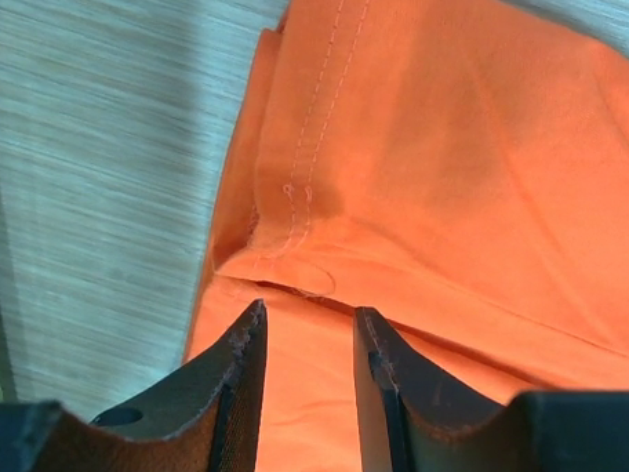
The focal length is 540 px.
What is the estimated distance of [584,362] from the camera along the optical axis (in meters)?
0.204

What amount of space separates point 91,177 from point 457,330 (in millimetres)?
147

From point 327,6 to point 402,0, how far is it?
2.0 cm

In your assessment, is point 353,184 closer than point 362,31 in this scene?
No

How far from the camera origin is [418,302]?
0.662 feet

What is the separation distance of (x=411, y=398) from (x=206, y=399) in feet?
0.104

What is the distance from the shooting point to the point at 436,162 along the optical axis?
0.567 ft

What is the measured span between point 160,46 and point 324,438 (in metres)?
0.180

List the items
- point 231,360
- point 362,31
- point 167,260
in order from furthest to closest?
point 167,260
point 362,31
point 231,360

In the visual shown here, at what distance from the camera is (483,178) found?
0.173 meters

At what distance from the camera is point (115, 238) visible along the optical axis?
210mm

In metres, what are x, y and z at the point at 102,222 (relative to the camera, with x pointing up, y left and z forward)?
(0.005, 0.081, 0.208)

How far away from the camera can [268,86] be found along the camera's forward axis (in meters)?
0.162

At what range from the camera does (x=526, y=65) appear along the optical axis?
0.153m

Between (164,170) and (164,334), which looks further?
(164,334)

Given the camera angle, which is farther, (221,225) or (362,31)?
(221,225)

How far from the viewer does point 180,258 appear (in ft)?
0.692

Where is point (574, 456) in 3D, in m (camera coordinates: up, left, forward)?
(-0.013, -0.016, 0.032)

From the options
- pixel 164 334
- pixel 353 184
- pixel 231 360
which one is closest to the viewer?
pixel 231 360

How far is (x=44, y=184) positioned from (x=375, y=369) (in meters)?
0.159

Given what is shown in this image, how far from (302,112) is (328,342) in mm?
97

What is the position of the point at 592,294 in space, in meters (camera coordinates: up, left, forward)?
(-0.021, -0.098, 0.188)

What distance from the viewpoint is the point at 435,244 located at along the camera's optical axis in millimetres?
188
